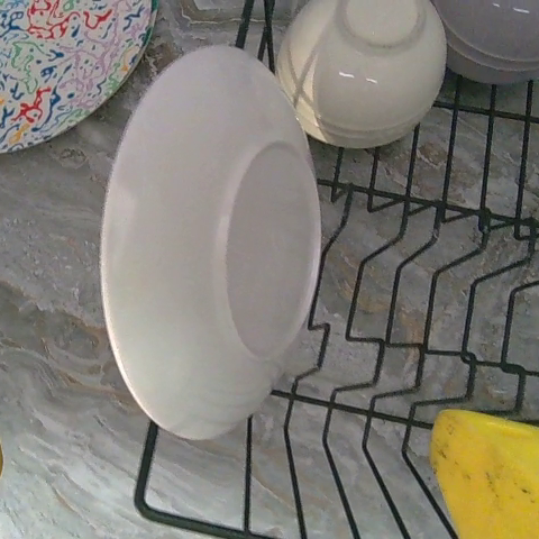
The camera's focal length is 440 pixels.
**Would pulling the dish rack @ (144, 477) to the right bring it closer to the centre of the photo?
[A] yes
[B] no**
A

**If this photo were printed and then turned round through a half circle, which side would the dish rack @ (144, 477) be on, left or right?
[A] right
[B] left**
A

